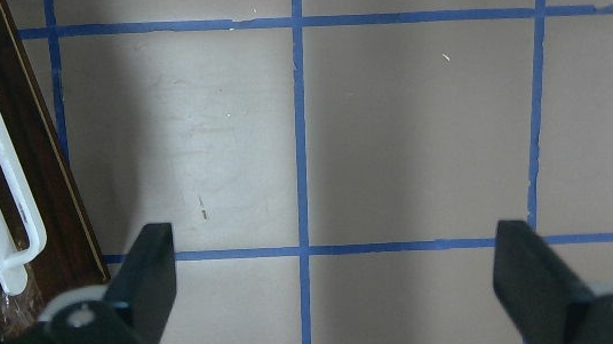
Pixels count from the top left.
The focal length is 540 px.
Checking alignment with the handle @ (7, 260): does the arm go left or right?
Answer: left
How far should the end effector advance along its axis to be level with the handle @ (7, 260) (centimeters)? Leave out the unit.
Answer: 18.7
